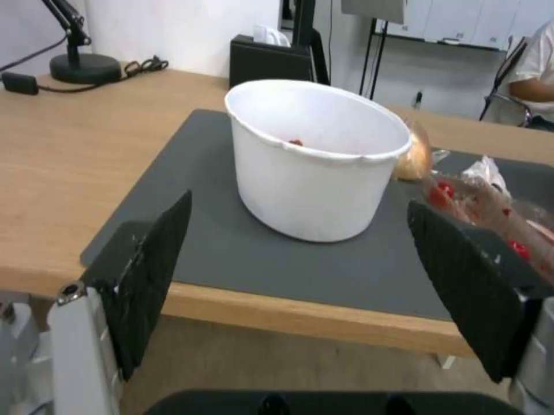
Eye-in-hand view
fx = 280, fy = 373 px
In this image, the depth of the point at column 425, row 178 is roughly 17.6in.
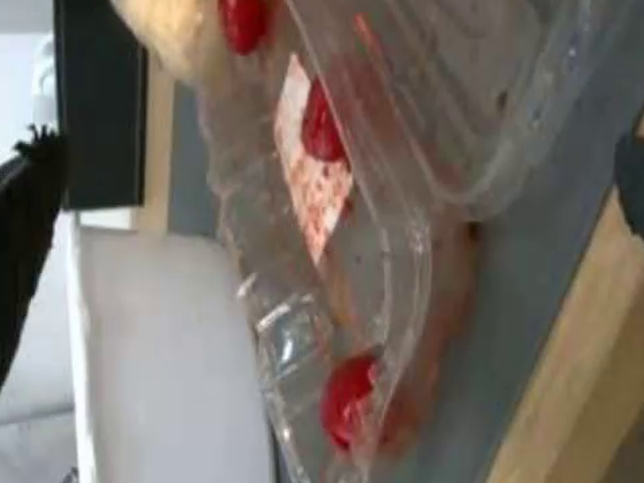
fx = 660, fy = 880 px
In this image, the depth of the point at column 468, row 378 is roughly 7.4in.
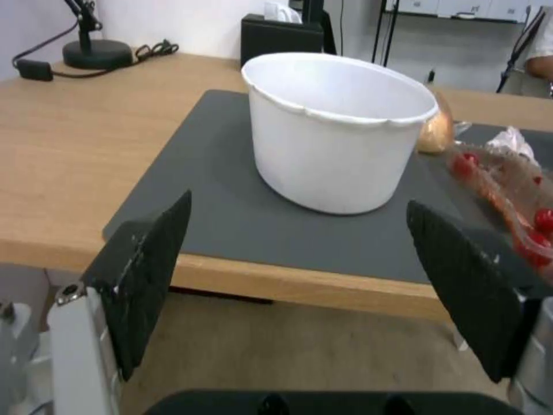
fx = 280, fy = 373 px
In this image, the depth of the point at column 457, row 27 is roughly 109.5in.
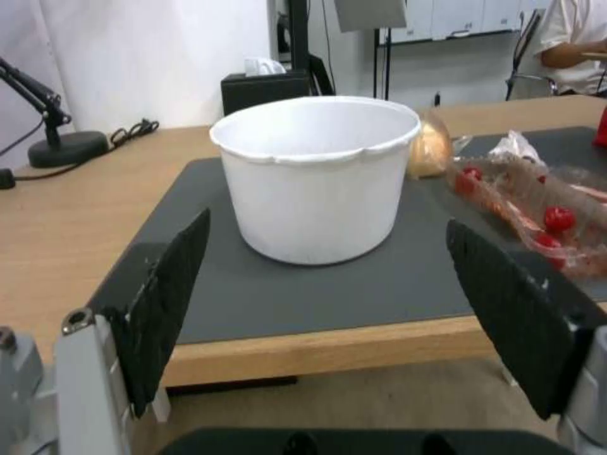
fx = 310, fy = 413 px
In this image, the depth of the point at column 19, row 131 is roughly 29.4in.
